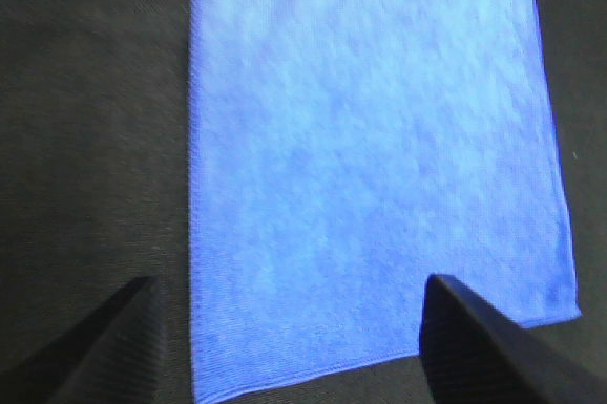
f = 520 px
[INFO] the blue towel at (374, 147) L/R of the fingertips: right
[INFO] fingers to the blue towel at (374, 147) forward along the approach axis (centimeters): 22
